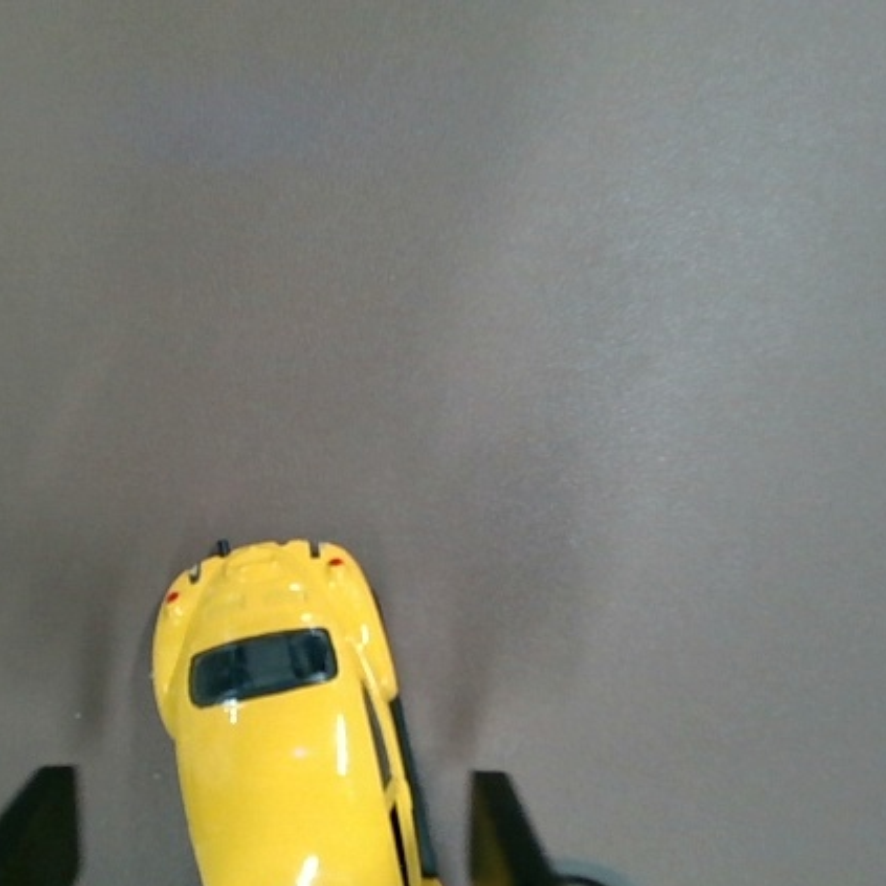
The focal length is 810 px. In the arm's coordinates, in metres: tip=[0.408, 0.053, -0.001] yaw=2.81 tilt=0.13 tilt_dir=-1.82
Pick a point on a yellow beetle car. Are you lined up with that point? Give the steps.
Yellow beetle car: pixel (275, 685)
Spot straight below the gripper: (280, 801)
Gap right in the image ≈ 0.001 m
Gap up in the image ≈ 0.028 m
Image right, in the arm's axes = (cos(yaw), sin(yaw)) = (cos(2.81), sin(2.81)) = (-0.946, 0.326)
Image up, in the arm's axes = (-sin(yaw), cos(yaw)) = (-0.326, -0.946)
Move = gap right × image right + gap up × image up = 0.001 × (-0.946, 0.326) + 0.028 × (-0.326, -0.946) = (-0.010, -0.026) m
Goal = tip + move = (0.408, 0.053) + (-0.010, -0.026) = (0.398, 0.027) m
Distance to move = √((-0.010)² + (-0.026)²) = 0.028 m
Lined up (within 0.02 m)? 0.028 ≥ 0.02, so no
